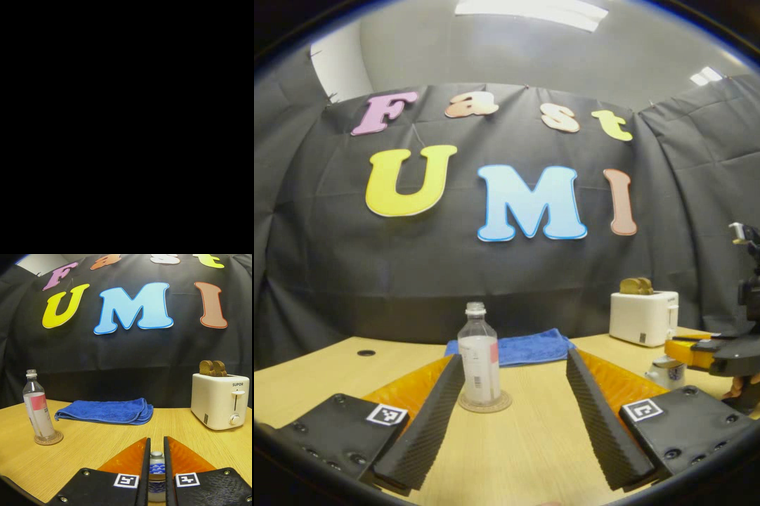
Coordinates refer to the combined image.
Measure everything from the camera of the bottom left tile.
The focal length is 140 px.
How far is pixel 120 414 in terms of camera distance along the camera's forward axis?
17.09 inches

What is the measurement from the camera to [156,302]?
0.51 m

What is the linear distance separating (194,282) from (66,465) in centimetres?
92.8

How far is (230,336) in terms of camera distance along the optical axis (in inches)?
17.83

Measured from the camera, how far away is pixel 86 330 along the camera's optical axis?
1.920 ft

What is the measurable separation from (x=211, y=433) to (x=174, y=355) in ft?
1.18

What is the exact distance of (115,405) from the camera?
1.746 ft

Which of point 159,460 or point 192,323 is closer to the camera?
point 159,460

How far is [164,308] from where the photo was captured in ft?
1.65

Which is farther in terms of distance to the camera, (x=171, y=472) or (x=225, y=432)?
(x=225, y=432)

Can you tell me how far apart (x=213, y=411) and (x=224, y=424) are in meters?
0.05

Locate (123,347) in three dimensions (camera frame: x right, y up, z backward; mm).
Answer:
(-13, 154, -552)

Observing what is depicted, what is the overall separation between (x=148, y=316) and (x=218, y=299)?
0.39 metres

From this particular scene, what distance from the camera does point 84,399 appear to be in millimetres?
629

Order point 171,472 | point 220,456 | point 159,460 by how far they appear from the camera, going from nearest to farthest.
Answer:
point 171,472, point 159,460, point 220,456

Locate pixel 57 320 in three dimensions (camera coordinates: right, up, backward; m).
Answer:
(-0.392, 0.353, -0.605)

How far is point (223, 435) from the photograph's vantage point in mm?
251
